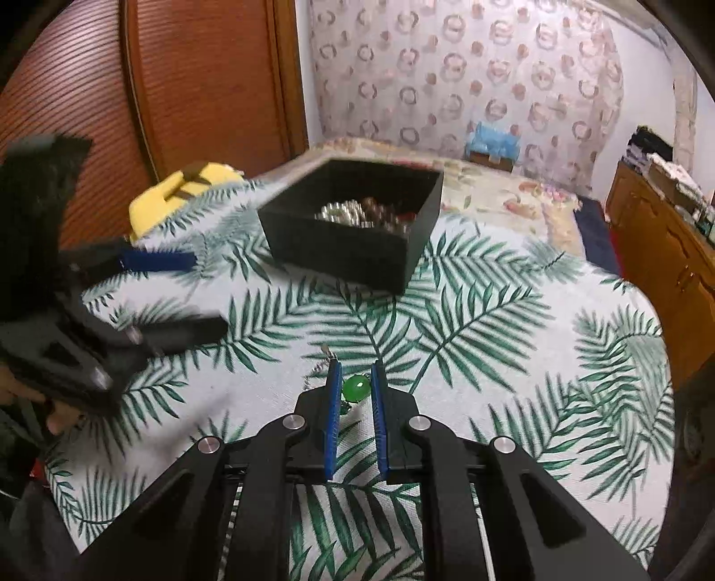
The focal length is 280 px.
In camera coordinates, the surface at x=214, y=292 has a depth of 22.7 cm.
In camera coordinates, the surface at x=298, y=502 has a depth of 11.6 cm.
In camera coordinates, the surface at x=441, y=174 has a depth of 23.3 cm.
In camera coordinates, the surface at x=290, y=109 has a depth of 112.4 cm.
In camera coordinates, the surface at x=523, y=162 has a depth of 150.0 cm.
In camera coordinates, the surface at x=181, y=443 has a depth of 13.5 cm.
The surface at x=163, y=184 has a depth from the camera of 54.4 cm.
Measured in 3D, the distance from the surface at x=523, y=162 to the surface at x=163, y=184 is 205.3 cm.
